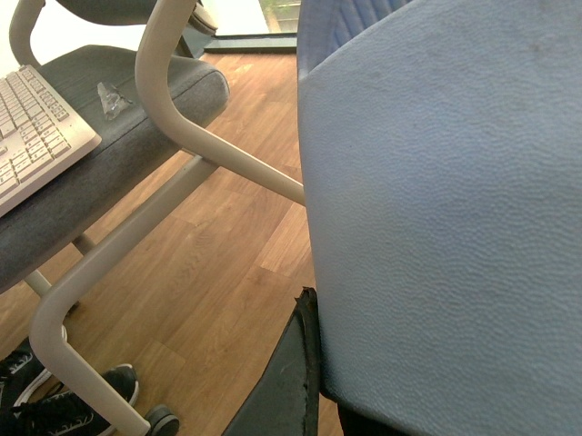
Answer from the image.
Operator: How far is the surface at [404, 133] located from the surface at [380, 286]? [centimeters]
Robot: The surface at [380, 286] lies at a distance from the surface at [404, 133] of about 3 cm.
Operator: How far is the surface at [303, 354] located from the surface at [418, 359]? [centimeters]
Robot: The surface at [418, 359] lies at a distance from the surface at [303, 354] of about 2 cm.
Operator: How far is the surface at [356, 186] located from the surface at [285, 336]? [centimeters]
Robot: The surface at [285, 336] lies at a distance from the surface at [356, 186] of about 3 cm.
Operator: What depth does the camera see the surface at [285, 336] at? [centimeters]
Robot: The scene depth at the surface at [285, 336] is 7 cm.
Operator: please estimate depth for the surface at [356, 186]
[centimeters]
Robot: The depth of the surface at [356, 186] is 7 cm.
